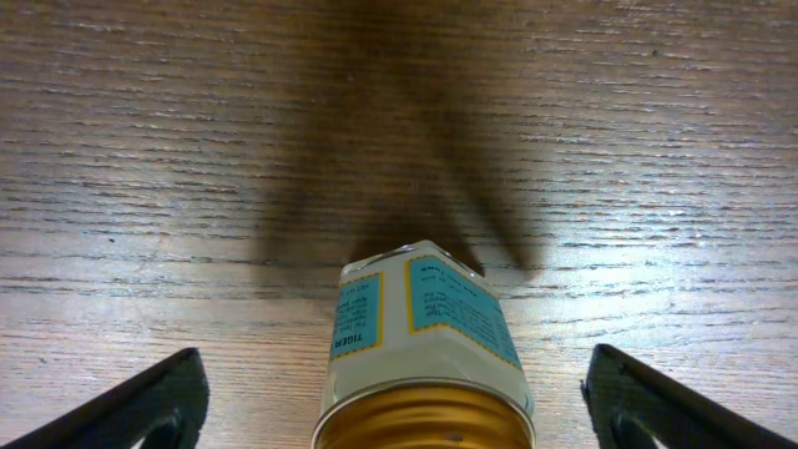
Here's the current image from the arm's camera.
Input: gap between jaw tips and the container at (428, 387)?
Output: approx. 3.4 centimeters
